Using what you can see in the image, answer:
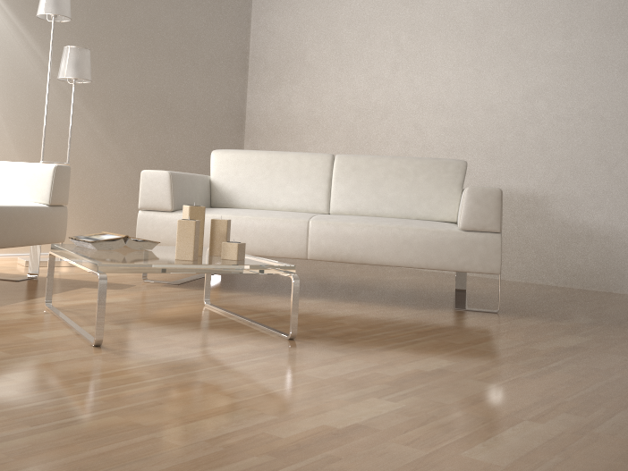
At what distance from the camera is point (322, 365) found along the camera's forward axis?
7.88ft

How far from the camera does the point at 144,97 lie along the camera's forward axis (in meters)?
5.80

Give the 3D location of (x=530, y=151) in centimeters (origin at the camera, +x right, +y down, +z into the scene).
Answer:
(145, -57, 536)

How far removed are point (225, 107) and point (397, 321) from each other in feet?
12.1

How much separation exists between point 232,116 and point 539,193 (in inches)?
104

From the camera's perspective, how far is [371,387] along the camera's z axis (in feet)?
7.12

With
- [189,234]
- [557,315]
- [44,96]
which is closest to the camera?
[189,234]

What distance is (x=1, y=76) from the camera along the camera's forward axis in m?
4.79

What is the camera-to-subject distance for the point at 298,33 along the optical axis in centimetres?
645

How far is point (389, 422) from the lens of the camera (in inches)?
73.1

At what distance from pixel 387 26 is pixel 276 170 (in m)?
2.10

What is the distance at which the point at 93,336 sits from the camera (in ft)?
8.46

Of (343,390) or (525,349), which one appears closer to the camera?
(343,390)

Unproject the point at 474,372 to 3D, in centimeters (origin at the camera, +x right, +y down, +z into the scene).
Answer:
(47, 40, 246)

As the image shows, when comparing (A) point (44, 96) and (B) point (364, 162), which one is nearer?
(B) point (364, 162)

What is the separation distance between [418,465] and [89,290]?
7.86 feet

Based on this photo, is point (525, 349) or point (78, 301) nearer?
point (525, 349)

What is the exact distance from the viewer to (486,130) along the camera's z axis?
5.53m

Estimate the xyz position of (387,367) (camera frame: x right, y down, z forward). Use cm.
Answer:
(22, 38, 243)

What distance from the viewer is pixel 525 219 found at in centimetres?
539

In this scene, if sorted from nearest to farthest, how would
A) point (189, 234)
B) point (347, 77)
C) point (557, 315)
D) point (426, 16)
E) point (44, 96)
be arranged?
point (189, 234) → point (557, 315) → point (44, 96) → point (426, 16) → point (347, 77)

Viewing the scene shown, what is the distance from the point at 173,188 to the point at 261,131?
2.86 m

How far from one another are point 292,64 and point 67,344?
446 centimetres
